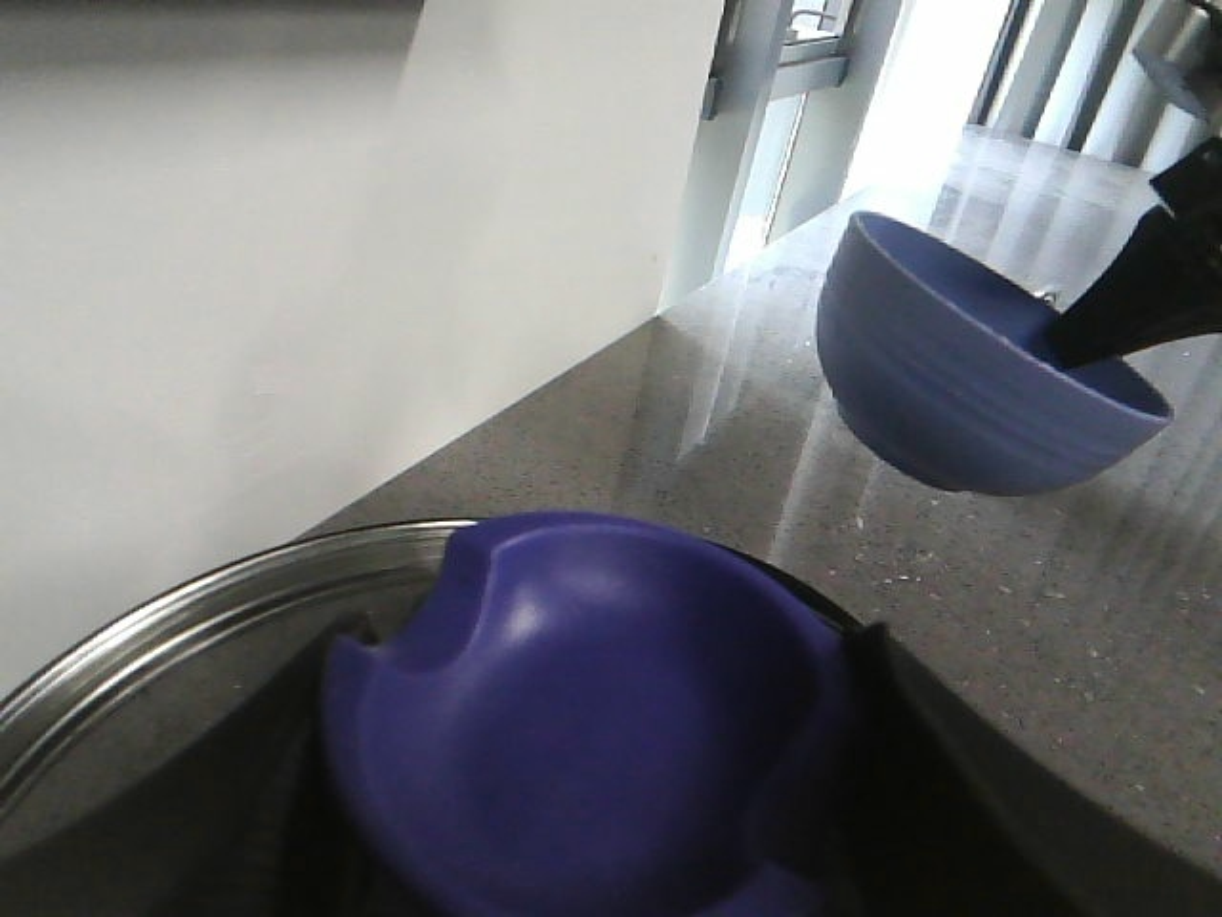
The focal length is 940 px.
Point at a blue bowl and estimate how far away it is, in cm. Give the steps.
Position in the image: (944, 381)
Endpoints: (822, 296), (1107, 466)
Span in the image = √((1107 - 822)² + (466 - 296)²) = 332 px
Physical span ≈ 12.1 cm
Depth = focal length × physical span / span in the image = 940 × 12.1 / 332 = 34.3 cm
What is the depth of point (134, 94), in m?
0.330
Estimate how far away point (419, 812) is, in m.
0.090
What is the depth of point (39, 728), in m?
0.201
